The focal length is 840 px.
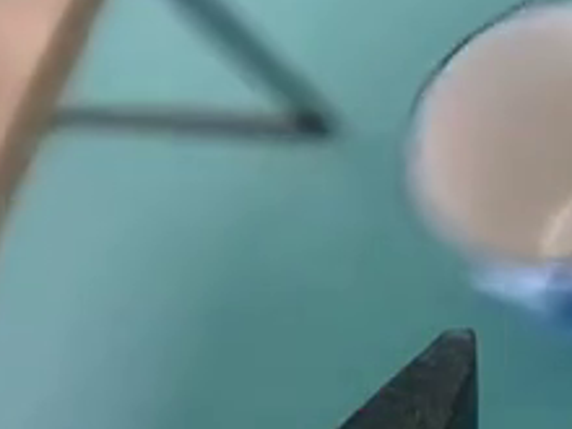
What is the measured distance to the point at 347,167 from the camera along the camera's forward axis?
0.381 m

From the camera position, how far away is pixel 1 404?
42.9 cm

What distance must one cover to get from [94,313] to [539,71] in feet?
0.851

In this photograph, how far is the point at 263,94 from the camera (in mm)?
427

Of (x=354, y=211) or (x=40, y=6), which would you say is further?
(x=354, y=211)

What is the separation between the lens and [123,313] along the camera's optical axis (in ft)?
1.355

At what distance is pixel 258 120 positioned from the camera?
42.0 cm

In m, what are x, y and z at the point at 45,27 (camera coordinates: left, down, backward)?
(0.071, -0.057, -0.278)

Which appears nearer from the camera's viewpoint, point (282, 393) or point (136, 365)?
point (282, 393)

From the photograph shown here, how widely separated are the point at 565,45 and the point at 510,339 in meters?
0.123

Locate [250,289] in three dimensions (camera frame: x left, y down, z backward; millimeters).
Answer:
(13, 33, -381)

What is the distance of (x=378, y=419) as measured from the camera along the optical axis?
77mm

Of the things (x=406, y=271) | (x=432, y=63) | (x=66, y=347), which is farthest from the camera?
(x=66, y=347)

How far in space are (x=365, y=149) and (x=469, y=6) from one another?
3.29 inches

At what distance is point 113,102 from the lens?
480 mm

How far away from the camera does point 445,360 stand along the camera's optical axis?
0.303ft

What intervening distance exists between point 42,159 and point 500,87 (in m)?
0.311
